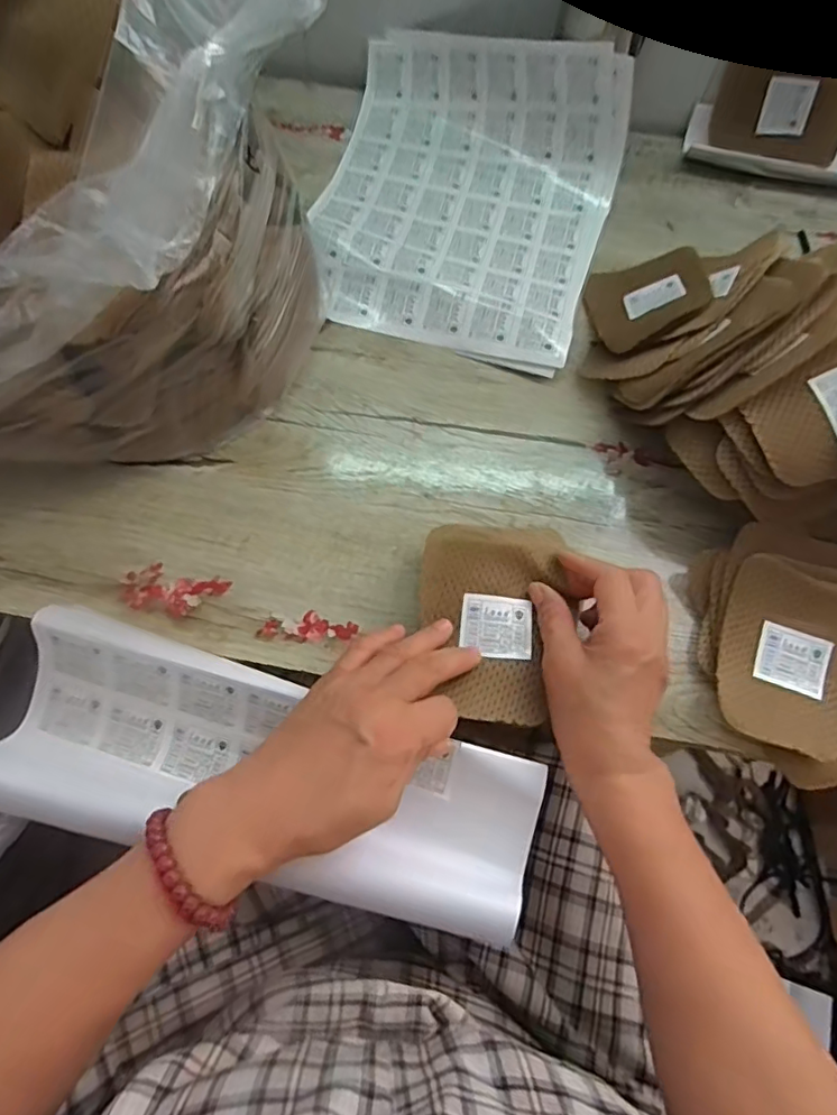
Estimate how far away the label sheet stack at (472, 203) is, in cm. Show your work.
Edges: (502, 38), (426, 344)
Actual span: about 27.4 cm
Span in pixels = sqrt((502 - 426)^2 + (344 - 38)^2) = 315 px
Focal length: about 630 px
Depth = focal length * actual span / span in pixels = 630 * 27.4 / 315 = 54.8 cm
